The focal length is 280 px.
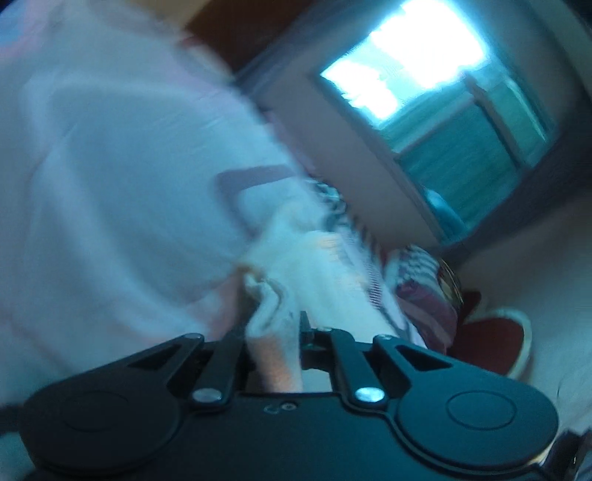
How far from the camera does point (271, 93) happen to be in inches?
68.31

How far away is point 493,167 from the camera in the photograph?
1.616 meters

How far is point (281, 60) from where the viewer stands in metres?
1.556

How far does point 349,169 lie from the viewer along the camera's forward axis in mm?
1809

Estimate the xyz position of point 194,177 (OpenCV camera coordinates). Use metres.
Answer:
(-0.077, -0.060, 0.209)

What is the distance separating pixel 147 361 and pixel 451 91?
2258mm

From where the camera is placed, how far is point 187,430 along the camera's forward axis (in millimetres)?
47

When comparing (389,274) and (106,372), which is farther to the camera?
(389,274)

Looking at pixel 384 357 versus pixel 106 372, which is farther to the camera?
pixel 384 357

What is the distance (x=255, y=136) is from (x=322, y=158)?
1553 millimetres

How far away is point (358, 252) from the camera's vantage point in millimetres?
444

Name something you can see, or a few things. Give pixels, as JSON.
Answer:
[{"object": "cream sweater", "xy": [296, 266]}]

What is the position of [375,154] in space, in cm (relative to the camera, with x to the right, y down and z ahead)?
(59.0, -65.8, 173.5)

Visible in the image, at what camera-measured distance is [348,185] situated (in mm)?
1852

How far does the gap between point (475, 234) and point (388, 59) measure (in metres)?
1.424

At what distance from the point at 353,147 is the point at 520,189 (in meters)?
1.277

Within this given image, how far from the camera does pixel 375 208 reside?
1.859 metres

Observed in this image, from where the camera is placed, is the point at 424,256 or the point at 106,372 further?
the point at 424,256
